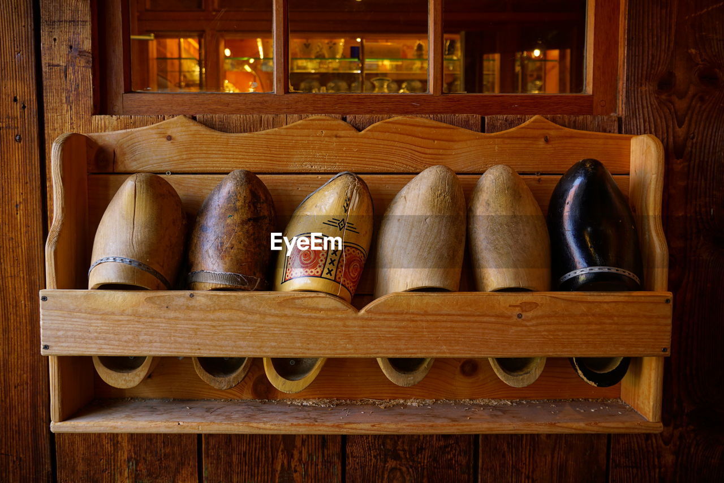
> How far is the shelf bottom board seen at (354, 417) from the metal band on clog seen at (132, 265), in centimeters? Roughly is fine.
approx 33 centimeters
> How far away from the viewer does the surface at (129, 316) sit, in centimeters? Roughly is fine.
69 centimeters, roughly.
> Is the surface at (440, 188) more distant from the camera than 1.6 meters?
No
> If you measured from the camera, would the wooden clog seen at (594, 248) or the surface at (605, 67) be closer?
It looks like the wooden clog seen at (594, 248) is nearer.
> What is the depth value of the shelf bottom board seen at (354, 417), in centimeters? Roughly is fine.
Estimated at 77 centimeters.
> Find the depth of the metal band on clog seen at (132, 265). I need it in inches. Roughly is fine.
Looks like 28 inches.
